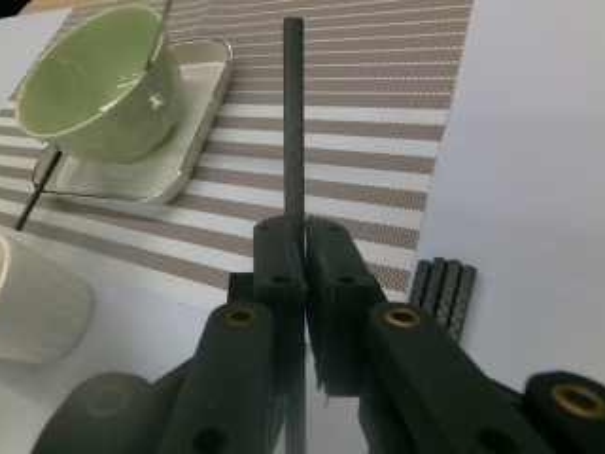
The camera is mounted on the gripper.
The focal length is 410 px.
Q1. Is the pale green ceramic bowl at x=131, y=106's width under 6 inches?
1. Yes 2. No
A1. 1.

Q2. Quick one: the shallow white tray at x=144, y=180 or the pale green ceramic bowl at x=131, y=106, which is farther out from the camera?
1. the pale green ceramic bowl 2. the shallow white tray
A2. 2.

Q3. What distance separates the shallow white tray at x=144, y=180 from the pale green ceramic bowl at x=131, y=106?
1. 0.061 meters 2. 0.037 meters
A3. 1.

